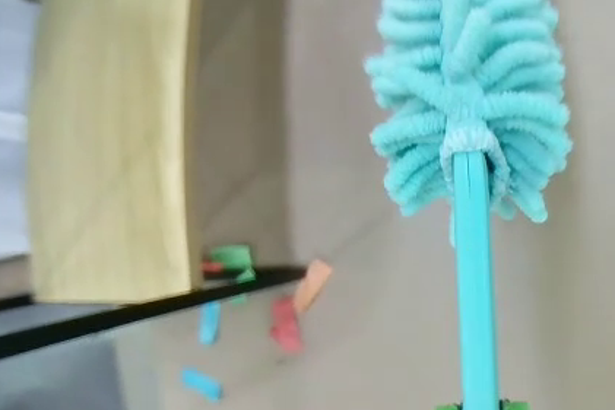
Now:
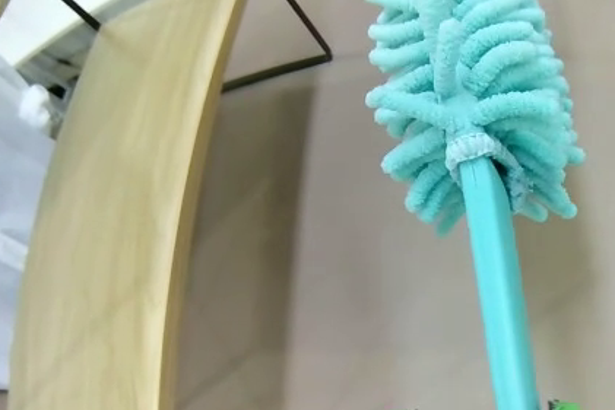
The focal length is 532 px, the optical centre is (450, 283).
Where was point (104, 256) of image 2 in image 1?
[110, 116]
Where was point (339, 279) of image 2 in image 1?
[332, 99]
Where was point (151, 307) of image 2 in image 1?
[167, 157]
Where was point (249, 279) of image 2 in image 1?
[243, 107]
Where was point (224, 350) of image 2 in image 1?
[226, 178]
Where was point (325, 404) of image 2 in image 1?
[327, 218]
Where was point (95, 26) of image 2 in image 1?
out of view
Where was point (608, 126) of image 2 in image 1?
out of view
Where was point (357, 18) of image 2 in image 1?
out of view
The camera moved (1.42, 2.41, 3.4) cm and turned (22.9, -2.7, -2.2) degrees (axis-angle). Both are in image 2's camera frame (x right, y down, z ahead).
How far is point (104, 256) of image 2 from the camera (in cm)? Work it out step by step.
Match in image 1: (110, 116)
Lens distortion: too large to triangulate
Depth ≈ 31.2 cm
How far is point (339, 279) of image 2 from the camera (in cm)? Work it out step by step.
Match in image 1: (332, 99)
Lens distortion: too large to triangulate
Depth ≈ 44.2 cm
